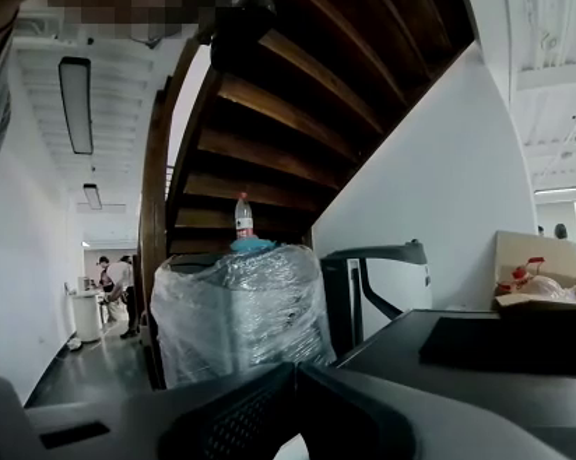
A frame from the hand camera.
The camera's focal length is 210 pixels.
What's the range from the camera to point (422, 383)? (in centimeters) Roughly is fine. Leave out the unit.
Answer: 20
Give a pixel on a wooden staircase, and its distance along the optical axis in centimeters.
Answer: (271, 92), 105 centimeters
